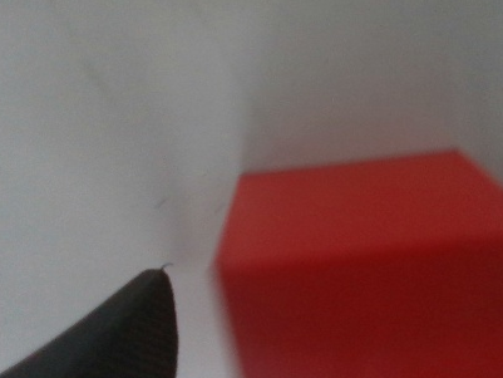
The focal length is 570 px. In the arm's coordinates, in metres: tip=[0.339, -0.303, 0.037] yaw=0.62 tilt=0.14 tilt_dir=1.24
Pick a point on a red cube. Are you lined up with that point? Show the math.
Red cube: pixel (386, 268)
Going straight down, the gripper lands at: (348, 309)
Gap right in the picture ≈ 0.005 m
Gap up in the picture ≈ 0.019 m
Picture right, in the arm's axes = (cos(yaw), sin(yaw)) = (cos(0.62), sin(0.62)) = (0.814, 0.581)
Picture up, in the arm's axes = (-sin(yaw), cos(yaw)) = (-0.581, 0.814)
Move = gap right × picture right + gap up × picture up = 0.005 × (0.814, 0.581) + 0.019 × (-0.581, 0.814) = (-0.007, 0.018) m
Goal = tip + move = (0.339, -0.303) + (-0.007, 0.018) = (0.332, -0.285) m
Length of the move = √((-0.007)² + 0.018²) = 0.019 m
Lined up (within 0.02 m)? 0.019 < 0.02, so yes
